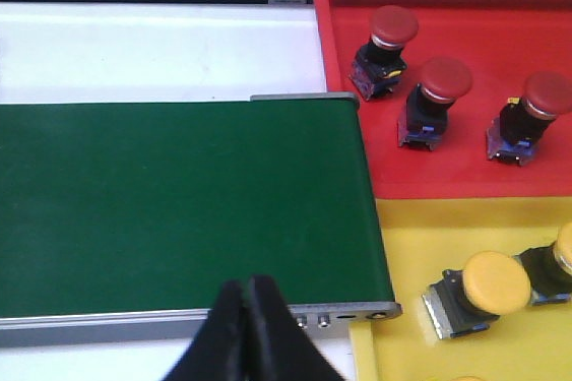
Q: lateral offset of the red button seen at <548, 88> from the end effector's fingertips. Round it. Right 21 cm
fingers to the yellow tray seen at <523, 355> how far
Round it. 31 cm
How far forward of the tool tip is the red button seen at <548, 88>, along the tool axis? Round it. 26 cm
